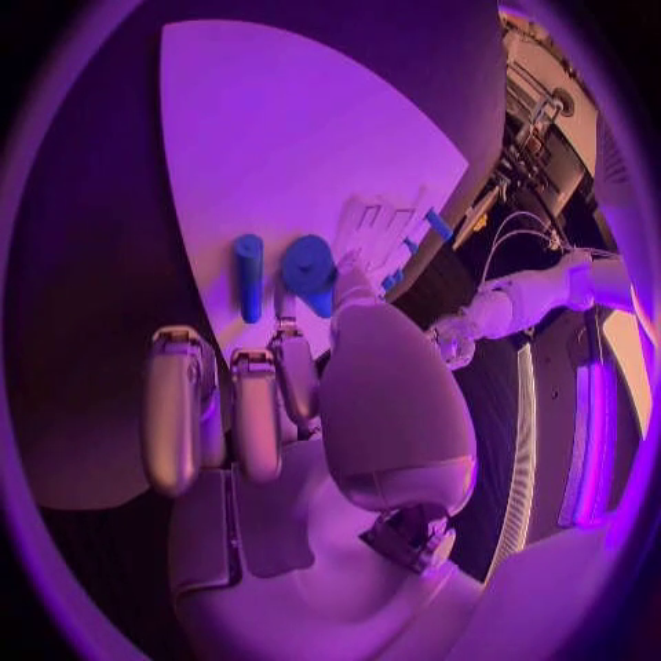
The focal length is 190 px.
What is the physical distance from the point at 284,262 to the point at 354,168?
0.225ft

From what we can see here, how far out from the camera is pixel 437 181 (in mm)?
185

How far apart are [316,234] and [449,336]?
0.39m

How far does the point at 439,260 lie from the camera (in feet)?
5.61

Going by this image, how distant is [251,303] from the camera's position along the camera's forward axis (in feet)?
0.35

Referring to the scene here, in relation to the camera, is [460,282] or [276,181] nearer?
[276,181]

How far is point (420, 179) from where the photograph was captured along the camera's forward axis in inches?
6.24

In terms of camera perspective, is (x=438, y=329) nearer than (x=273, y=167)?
No

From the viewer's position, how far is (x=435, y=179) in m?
0.18

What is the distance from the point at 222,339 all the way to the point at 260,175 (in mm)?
100

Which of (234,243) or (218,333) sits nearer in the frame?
(234,243)

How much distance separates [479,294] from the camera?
1.146 feet

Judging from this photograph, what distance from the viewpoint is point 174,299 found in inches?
3.20

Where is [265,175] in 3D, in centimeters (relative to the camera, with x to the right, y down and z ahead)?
(-2.8, -5.7, 7.1)

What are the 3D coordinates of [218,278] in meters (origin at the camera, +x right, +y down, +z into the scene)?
(-0.060, -0.023, 0.092)

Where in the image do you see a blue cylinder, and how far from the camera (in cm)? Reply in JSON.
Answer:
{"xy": [248, 276], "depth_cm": 8.9}

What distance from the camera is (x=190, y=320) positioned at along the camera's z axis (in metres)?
0.10
